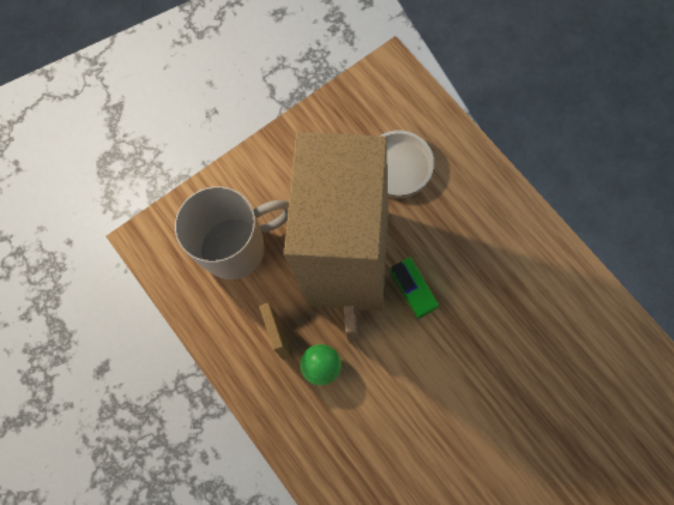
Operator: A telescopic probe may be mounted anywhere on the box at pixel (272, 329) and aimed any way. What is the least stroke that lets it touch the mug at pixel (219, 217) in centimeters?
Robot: 5 centimeters
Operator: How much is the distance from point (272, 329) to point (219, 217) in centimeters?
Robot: 16 centimeters
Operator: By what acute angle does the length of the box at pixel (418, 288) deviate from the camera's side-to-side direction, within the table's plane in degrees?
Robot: 62°
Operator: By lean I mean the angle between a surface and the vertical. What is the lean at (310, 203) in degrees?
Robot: 90°
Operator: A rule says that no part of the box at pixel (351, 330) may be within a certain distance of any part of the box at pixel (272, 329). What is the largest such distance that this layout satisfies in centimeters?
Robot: 6 centimeters
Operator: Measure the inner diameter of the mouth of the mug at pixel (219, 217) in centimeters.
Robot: 8 centimeters
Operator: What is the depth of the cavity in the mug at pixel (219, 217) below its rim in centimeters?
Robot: 9 centimeters
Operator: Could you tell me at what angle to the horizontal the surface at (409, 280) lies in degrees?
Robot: 1°
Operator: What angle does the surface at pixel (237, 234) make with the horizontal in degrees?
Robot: 0°
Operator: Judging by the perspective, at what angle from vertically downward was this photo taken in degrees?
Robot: 17°
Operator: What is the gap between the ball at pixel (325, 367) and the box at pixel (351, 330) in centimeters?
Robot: 2 centimeters
